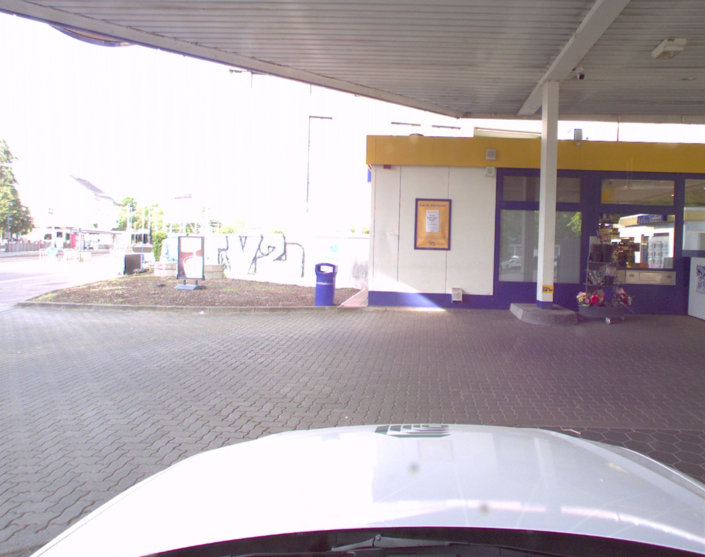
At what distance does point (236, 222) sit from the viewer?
3825 centimetres

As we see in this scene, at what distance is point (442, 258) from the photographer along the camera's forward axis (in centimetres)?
919

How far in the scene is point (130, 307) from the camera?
10738mm

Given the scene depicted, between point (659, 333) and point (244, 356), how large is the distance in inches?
254

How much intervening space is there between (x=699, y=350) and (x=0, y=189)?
84903 mm

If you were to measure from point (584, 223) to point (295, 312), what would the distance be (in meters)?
6.26

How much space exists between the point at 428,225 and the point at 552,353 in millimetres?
4030

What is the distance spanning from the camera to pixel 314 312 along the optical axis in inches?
379

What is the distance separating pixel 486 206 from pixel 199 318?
20.5 feet

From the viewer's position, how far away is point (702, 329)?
7.17 meters

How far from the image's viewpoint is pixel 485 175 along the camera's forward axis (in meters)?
8.84

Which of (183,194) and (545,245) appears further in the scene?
(183,194)

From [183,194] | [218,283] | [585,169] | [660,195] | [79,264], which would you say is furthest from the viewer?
[79,264]

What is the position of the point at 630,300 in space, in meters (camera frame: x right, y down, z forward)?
(5.76, 0.45, 8.66)

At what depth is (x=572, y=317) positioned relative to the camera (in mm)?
7512

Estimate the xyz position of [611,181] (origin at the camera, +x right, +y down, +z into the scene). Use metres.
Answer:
(5.63, -2.08, 9.01)

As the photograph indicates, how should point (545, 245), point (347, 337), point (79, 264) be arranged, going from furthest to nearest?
point (79, 264)
point (545, 245)
point (347, 337)

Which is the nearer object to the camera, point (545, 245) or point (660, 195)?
point (545, 245)

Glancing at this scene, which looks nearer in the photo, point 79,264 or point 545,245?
point 545,245

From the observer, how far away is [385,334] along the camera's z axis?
7.22 metres

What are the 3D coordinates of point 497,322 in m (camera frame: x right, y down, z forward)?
(2.60, 0.77, 7.76)

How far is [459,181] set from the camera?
903 centimetres

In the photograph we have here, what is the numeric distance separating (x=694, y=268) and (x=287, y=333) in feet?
26.1
